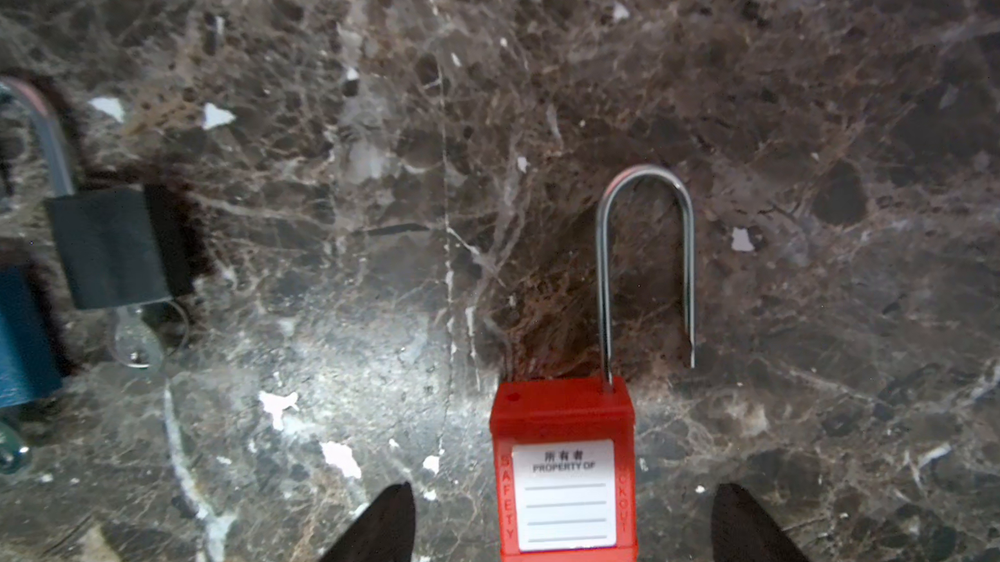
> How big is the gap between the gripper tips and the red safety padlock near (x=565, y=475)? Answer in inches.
1.0 in, roughly.
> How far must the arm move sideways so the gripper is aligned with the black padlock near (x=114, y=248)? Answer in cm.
Probably 11.1 cm left.
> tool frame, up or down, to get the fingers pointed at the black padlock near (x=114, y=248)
Move the gripper up.
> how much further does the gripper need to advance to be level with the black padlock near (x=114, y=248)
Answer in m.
About 0.039 m along the axis.
